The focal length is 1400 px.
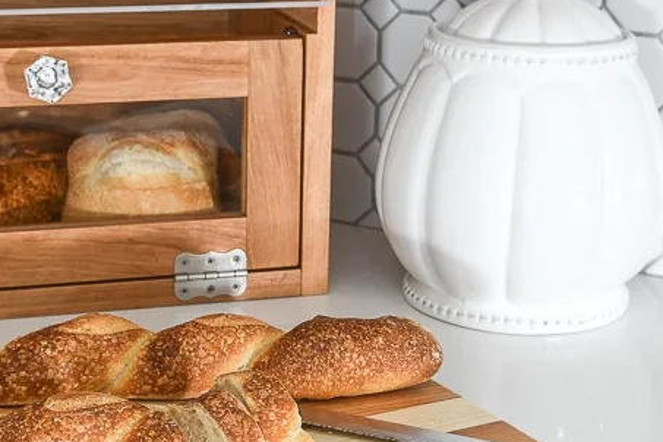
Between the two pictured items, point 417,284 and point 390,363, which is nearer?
point 390,363

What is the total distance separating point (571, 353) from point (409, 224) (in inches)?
6.8

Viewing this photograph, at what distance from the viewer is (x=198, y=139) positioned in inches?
47.6

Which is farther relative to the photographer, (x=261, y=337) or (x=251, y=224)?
(x=251, y=224)

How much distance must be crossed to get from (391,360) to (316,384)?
0.06 metres

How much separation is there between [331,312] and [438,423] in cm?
31

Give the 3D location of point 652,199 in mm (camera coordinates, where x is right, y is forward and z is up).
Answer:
(267, 1179, 18)

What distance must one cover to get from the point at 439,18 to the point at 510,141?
306 mm

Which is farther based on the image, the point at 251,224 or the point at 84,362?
the point at 251,224

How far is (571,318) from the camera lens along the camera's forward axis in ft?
3.90

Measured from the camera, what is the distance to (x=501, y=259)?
1.16 meters

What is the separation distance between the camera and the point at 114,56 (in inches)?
45.8

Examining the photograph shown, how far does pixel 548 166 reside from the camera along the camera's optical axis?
112cm

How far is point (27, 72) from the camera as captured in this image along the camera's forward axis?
113cm

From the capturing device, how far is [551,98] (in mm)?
1126

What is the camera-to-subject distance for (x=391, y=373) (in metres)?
0.97

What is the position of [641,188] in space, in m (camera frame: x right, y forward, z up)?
(0.25, 1.16, 0.03)

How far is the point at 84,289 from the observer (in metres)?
1.19

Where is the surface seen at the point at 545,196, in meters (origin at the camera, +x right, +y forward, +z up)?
(0.17, 1.12, 0.02)

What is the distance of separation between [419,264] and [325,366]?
0.92 feet

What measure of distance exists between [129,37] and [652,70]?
1.57ft
